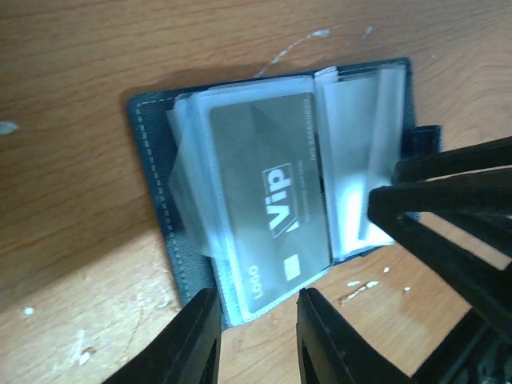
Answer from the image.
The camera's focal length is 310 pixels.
If objects in the photo were listed from top to bottom, which of the dark grey VIP card seen at x=264, y=138 or the dark blue wallet would come later? Return JSON. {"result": "the dark blue wallet"}
Treating the image as a 2D array with row 0 at the bottom, is the dark blue wallet in a higher-numbered row than the dark grey VIP card seen at x=264, y=138? Return JSON. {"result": "no"}
